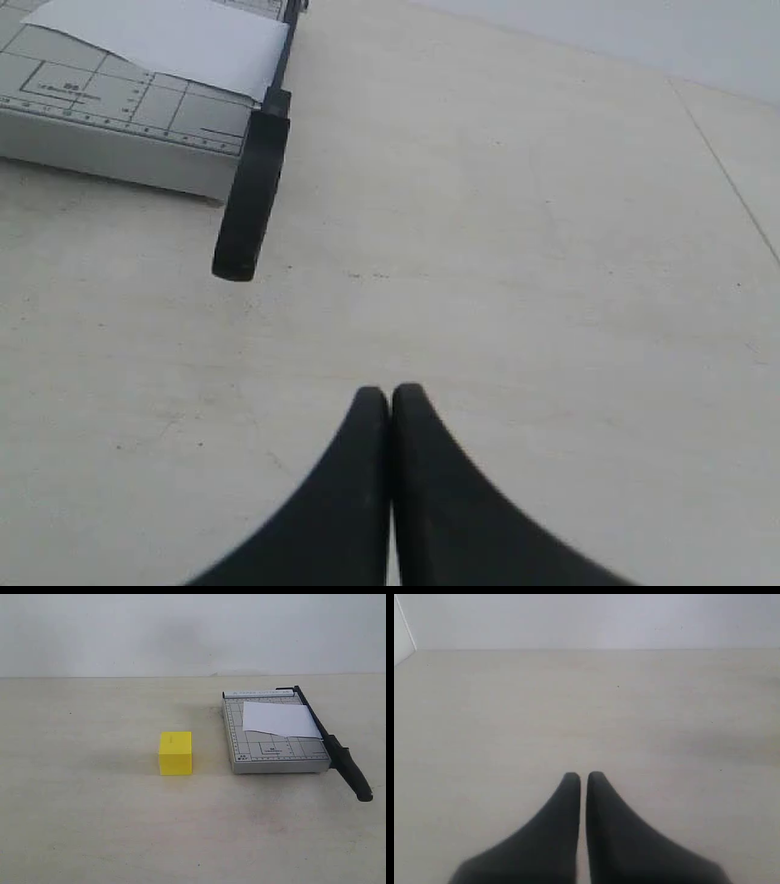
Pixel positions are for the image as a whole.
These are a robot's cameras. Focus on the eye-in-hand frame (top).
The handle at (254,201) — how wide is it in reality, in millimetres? 19 mm
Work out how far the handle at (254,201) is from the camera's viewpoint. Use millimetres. 267 mm
